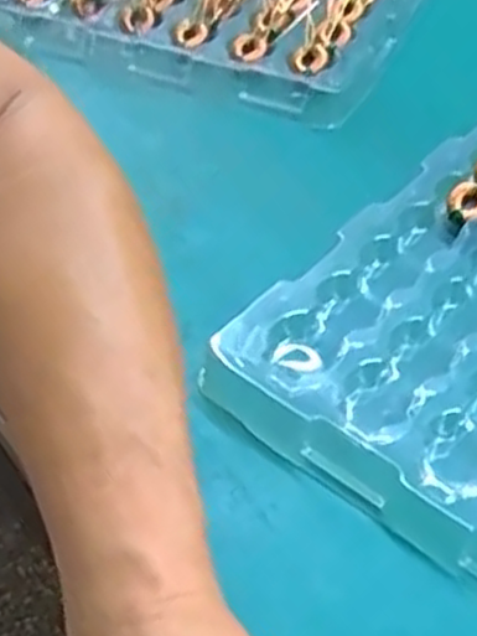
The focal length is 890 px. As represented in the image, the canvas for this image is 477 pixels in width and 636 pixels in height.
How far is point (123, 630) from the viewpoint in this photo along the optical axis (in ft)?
0.774

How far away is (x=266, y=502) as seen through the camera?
335 millimetres

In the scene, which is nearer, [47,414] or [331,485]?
[47,414]

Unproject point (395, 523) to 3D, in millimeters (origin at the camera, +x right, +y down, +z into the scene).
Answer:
(57, 75, 325)

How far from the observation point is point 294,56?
0.519 metres

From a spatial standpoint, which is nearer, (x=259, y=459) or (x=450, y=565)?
(x=450, y=565)

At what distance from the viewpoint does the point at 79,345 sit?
29.9 cm

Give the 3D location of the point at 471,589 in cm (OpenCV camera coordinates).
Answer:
(8.1, 9.4, 30.9)

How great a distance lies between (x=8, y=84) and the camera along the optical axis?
0.356m

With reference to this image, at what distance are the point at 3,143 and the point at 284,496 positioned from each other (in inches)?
6.75

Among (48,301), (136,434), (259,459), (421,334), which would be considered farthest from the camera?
(421,334)

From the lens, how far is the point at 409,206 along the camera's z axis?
0.423 m

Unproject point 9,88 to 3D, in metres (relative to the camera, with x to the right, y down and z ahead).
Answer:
(-0.090, -0.090, 0.355)

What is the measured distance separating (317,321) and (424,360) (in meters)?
0.049

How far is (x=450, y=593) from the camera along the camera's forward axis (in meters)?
0.310

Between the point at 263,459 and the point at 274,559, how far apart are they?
0.041 m

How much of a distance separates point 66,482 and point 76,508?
0.42 inches

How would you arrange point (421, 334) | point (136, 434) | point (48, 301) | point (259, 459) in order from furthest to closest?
point (421, 334), point (259, 459), point (48, 301), point (136, 434)

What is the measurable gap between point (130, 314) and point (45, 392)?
4.3 centimetres

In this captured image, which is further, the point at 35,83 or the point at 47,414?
the point at 35,83

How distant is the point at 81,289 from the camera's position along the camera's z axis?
12.36 inches

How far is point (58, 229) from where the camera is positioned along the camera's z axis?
32.6cm

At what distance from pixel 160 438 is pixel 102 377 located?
0.096 ft
